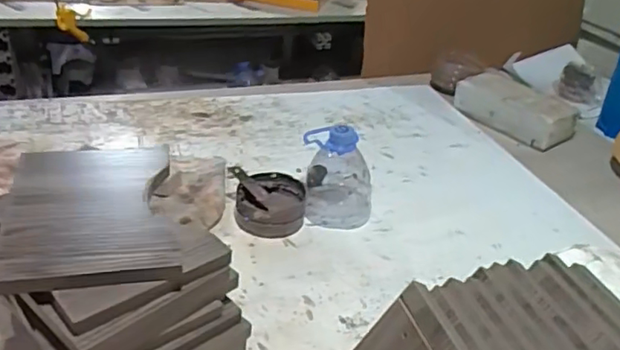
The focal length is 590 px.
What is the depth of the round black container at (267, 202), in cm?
77.6
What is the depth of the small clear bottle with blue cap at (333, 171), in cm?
78.2
